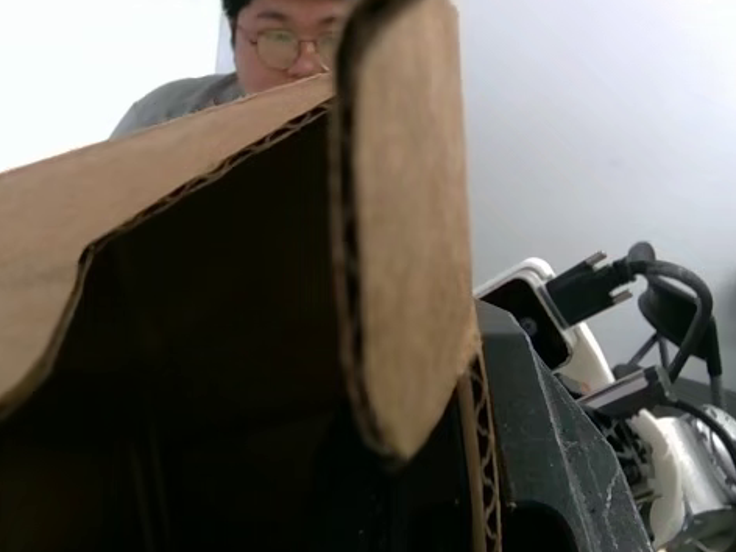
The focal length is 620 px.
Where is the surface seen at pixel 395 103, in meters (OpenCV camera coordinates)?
(0.003, -0.019, 0.067)

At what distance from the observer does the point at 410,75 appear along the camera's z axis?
6.9 centimetres

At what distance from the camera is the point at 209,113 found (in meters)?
0.081

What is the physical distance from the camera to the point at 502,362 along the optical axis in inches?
2.87

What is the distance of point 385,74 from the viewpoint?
6.3cm

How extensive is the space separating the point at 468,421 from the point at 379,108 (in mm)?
35

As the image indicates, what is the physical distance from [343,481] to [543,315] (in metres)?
0.190

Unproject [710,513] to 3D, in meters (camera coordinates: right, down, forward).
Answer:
(0.157, 0.109, 0.277)

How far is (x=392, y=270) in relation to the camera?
0.066 m

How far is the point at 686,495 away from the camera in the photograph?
0.881ft

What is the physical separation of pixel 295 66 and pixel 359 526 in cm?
85.1

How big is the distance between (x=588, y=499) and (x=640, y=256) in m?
0.194

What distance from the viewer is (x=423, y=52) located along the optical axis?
7.0 cm

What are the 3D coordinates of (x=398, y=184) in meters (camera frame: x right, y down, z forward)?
(0.003, -0.010, 0.069)

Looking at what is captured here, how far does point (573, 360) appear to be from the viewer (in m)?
0.249

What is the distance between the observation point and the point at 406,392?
2.58 inches
